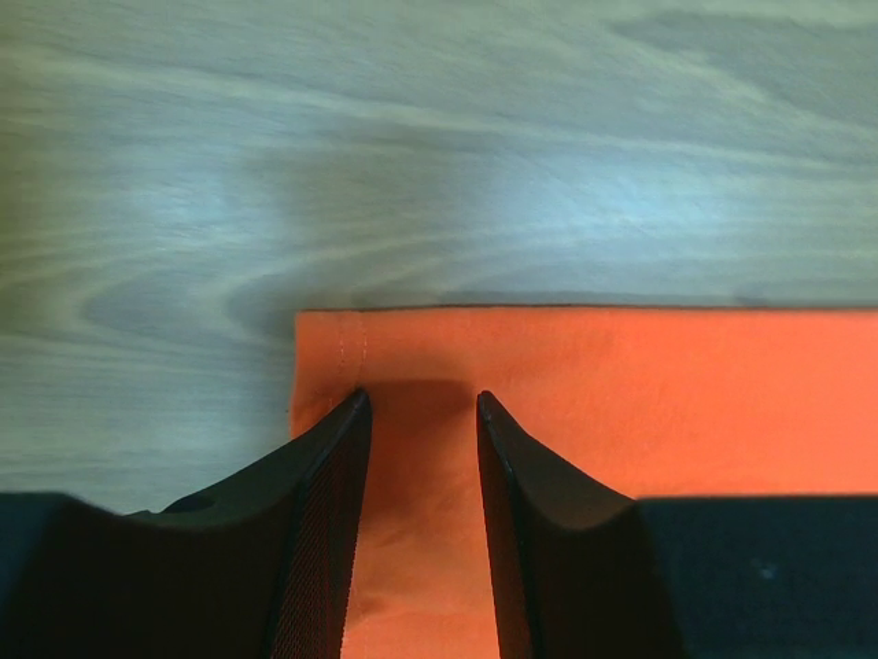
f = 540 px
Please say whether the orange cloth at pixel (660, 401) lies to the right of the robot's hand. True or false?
True.
